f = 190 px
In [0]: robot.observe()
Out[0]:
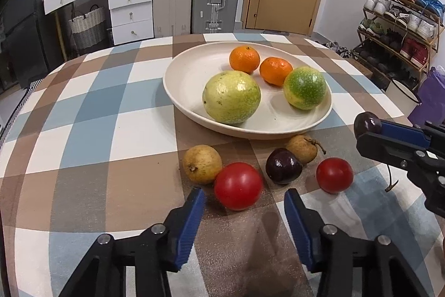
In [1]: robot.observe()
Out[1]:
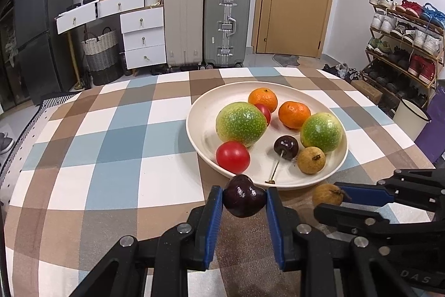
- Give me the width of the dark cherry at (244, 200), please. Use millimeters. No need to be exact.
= 26
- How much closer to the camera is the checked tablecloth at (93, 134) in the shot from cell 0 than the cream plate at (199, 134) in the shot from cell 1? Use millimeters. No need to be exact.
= 63
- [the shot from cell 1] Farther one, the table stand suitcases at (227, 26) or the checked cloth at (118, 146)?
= table stand suitcases
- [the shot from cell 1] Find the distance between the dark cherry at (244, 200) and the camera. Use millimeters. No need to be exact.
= 111
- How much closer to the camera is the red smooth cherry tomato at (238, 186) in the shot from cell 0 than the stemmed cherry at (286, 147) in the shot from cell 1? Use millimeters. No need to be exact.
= 81
